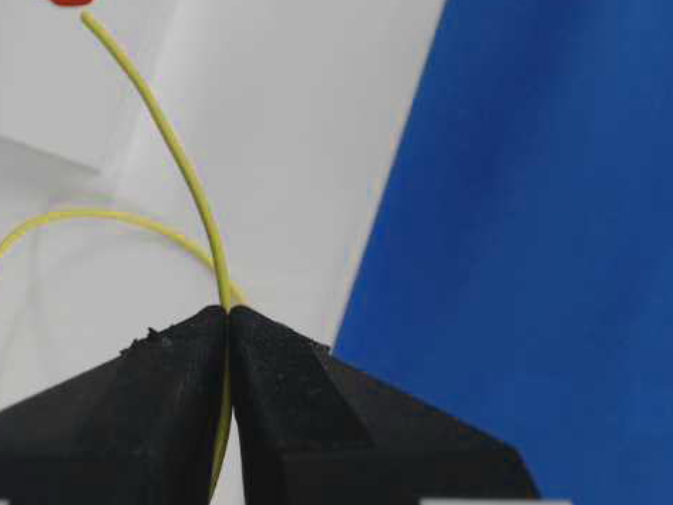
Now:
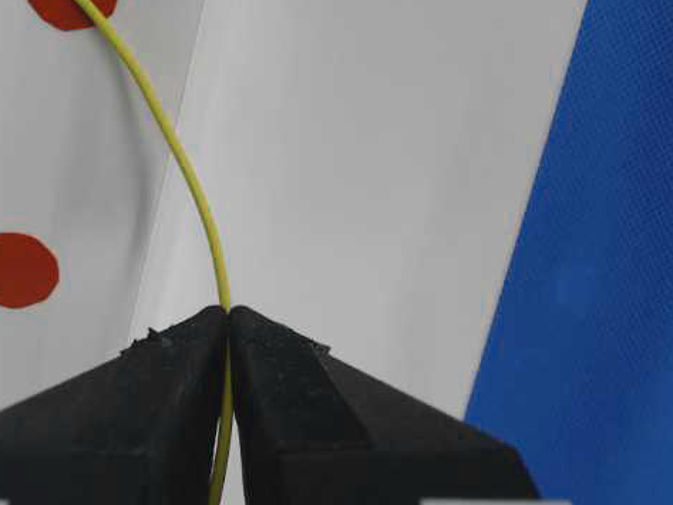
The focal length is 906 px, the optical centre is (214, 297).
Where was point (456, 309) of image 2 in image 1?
out of view
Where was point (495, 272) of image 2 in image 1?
out of view
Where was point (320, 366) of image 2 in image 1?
on the gripper
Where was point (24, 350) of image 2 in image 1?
out of view
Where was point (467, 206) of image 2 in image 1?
out of view
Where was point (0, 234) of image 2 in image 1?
out of view
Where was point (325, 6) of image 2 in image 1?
out of view
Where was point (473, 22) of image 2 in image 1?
out of view
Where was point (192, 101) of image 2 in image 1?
out of view
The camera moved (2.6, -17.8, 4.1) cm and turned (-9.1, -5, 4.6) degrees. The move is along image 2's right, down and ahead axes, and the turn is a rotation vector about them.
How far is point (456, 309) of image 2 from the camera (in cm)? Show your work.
Same point in image 1: out of view, so can't triangulate
Depth by eye ≈ 22.4 cm
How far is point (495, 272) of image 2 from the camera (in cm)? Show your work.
Same point in image 1: out of view, so can't triangulate
Depth by eye ≈ 22.3 cm
